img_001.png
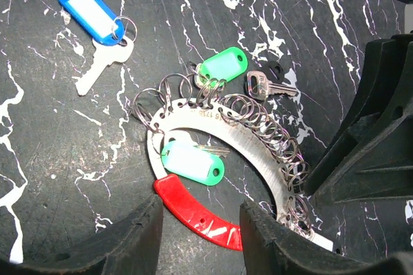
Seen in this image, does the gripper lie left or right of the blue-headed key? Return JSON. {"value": "right"}
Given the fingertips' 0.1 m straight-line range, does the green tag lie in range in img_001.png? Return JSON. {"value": true}
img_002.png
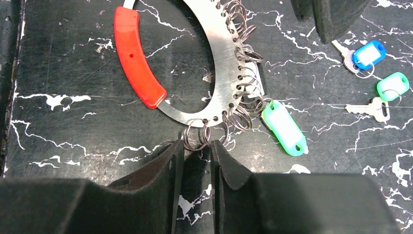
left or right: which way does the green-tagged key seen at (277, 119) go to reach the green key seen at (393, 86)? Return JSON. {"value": "right"}
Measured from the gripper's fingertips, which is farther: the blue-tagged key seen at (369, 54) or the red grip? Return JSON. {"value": "blue-tagged key"}
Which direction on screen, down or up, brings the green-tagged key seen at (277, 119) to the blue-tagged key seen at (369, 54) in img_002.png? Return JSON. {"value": "up"}
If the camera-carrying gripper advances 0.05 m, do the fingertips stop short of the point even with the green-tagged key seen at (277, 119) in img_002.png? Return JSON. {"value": false}
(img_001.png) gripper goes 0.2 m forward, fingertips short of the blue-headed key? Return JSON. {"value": false}
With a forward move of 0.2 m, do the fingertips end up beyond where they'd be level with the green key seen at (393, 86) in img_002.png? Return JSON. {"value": true}
